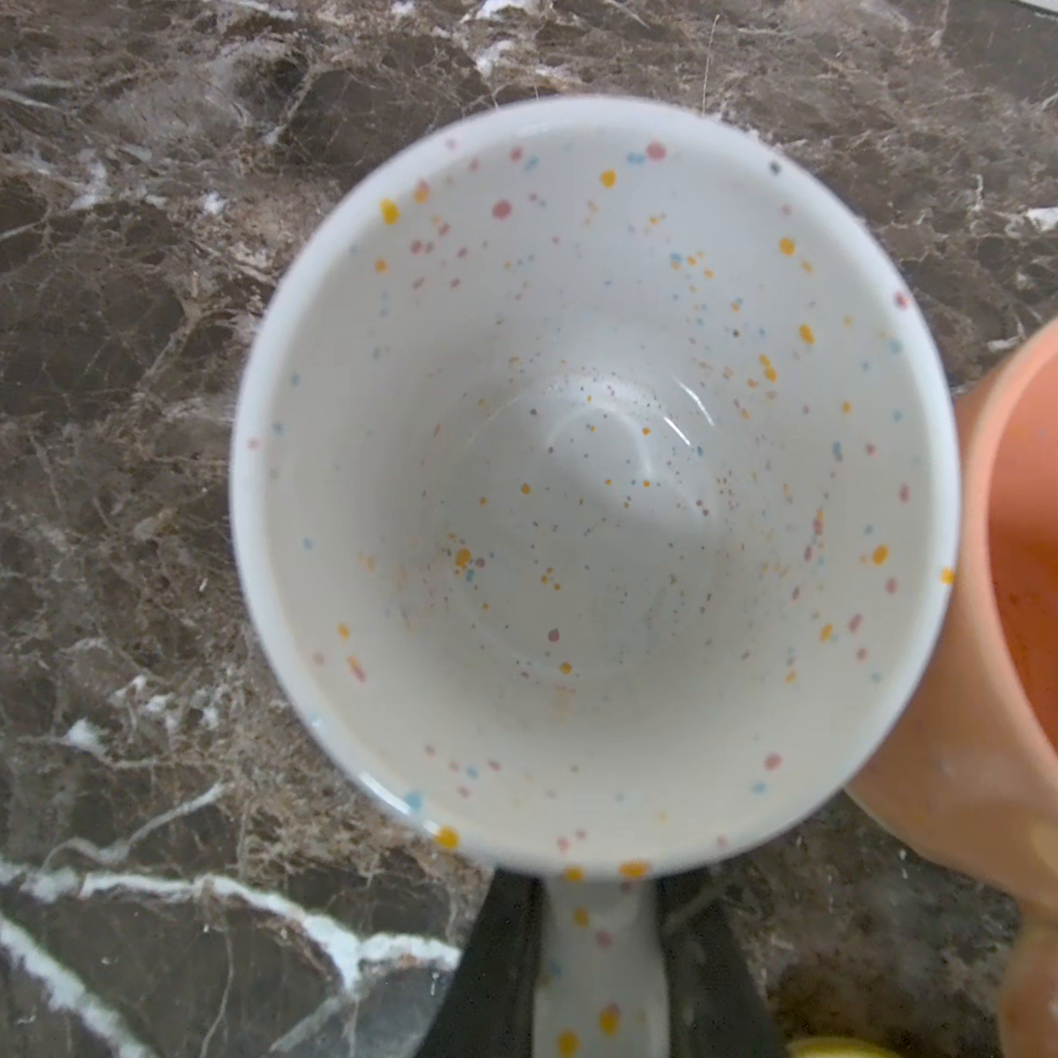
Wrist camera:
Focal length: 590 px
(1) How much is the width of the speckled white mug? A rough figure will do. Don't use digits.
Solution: nine centimetres
